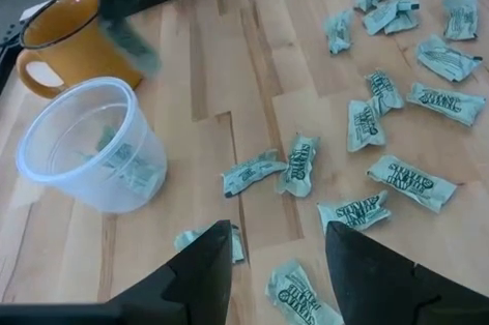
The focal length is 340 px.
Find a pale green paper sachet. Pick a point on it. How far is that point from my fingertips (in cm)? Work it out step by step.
Where the fingertips would meet: at (280, 235), depth ≈ 11.0 cm
Pale green paper sachet: at (459, 106), depth ≈ 26.4 cm
Ahead = object depth − fingertip depth = 26.4 − 11.0 = 15.4 cm
Right of the fingertips ≈ 15.7 cm
Down from the fingertips ≈ -7.6 cm
Total distance = √(ahead² + right² + down²) = √(15.4² + 15.7² + (-7.6)²) = 23.3 cm
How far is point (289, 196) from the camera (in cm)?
27.2
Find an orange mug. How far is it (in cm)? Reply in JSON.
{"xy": [65, 42], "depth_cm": 33.9}
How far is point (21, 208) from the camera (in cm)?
35.6
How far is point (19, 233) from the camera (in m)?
0.337
